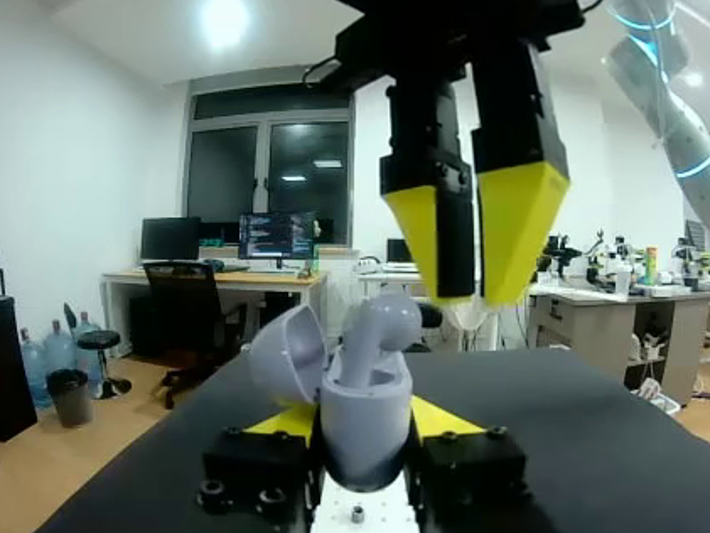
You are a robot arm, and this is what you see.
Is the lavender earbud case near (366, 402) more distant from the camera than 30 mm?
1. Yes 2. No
1
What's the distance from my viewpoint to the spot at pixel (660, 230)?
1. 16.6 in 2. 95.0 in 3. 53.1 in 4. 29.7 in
2
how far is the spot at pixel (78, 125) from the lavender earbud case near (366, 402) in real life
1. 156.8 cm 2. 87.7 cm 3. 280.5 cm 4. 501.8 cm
3
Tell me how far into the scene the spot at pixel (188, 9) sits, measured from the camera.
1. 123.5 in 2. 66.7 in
2
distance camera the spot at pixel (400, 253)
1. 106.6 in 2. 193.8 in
1
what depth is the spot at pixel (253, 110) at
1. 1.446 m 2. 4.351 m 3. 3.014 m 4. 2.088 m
3
